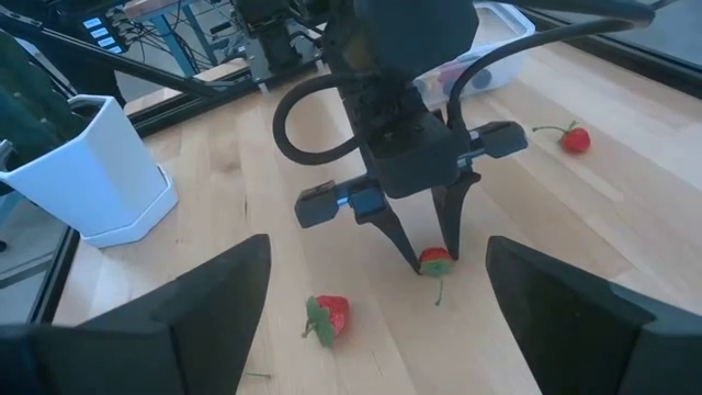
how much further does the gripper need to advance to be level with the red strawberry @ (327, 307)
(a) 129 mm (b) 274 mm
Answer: (a) 129 mm
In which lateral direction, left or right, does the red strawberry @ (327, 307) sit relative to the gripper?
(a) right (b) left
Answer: (b) left
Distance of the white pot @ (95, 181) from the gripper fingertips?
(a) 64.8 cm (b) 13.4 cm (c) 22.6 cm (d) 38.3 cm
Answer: (d) 38.3 cm
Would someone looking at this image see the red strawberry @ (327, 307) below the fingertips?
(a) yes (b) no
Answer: (a) yes
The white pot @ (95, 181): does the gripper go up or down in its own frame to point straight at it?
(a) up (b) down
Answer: (b) down
